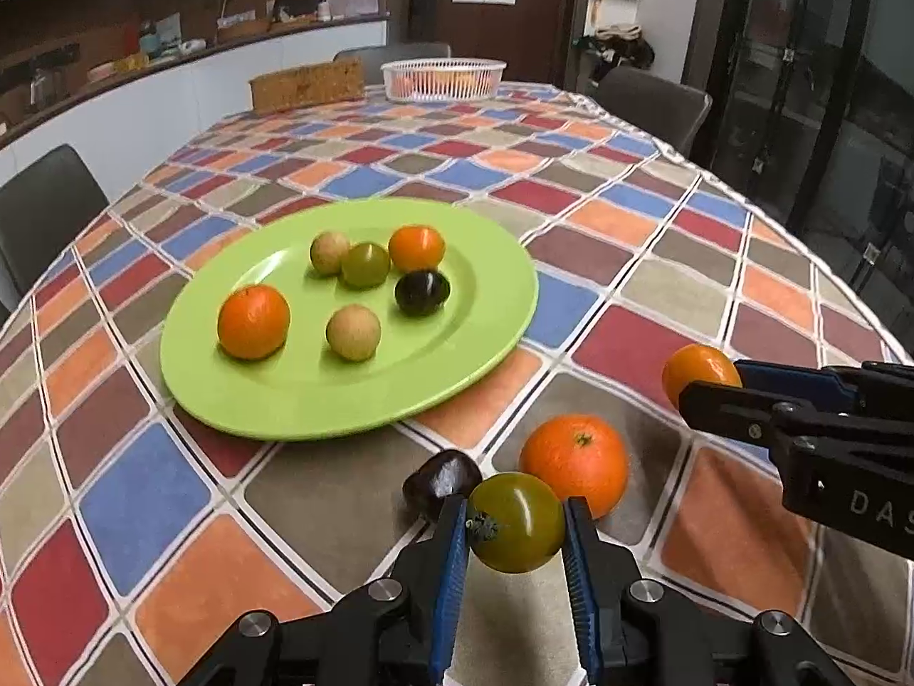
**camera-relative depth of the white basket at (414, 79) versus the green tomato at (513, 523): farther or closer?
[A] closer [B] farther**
[B] farther

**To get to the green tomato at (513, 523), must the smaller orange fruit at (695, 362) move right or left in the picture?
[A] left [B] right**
[A] left

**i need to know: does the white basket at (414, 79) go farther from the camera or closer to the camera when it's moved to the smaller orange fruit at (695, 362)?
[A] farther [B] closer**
[B] closer

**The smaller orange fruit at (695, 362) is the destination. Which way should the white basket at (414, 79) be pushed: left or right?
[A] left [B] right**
[B] right

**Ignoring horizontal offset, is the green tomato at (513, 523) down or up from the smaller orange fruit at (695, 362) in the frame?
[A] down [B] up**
[A] down

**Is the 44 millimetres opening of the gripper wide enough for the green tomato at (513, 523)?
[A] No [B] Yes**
[B] Yes

